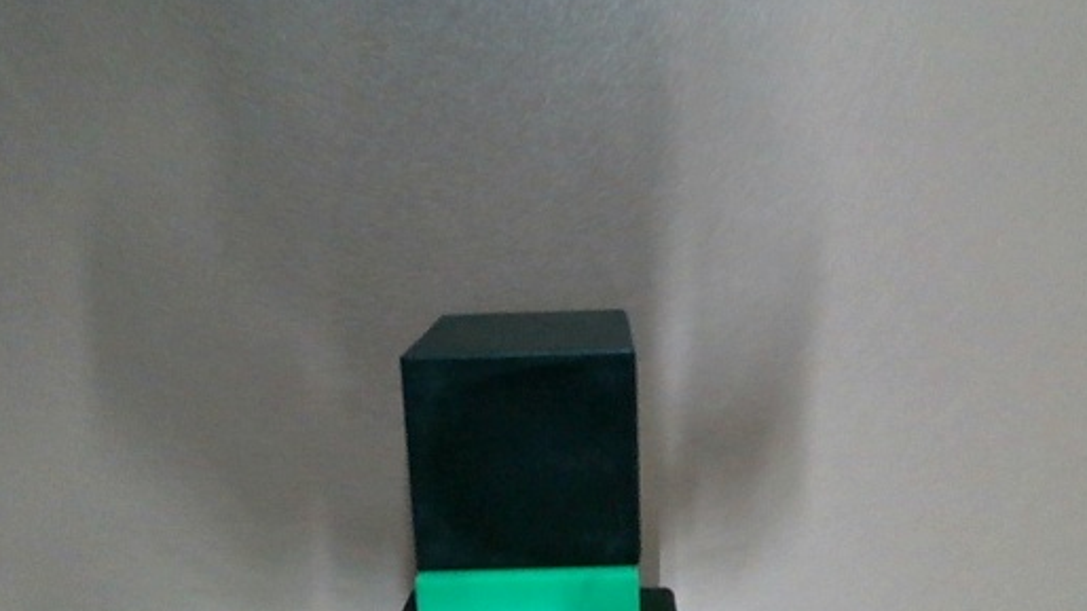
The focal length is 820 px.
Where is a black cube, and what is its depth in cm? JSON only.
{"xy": [521, 398], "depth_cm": 12.3}
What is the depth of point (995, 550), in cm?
16.7
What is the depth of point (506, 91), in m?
0.15
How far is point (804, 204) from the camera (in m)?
0.16
